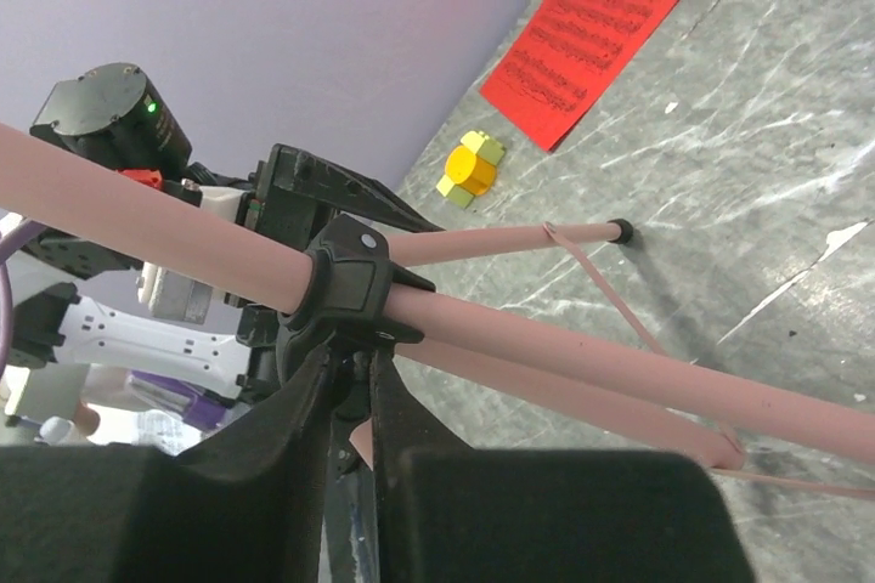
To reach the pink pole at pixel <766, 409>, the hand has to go right.
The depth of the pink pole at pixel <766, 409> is 15.0 centimeters.
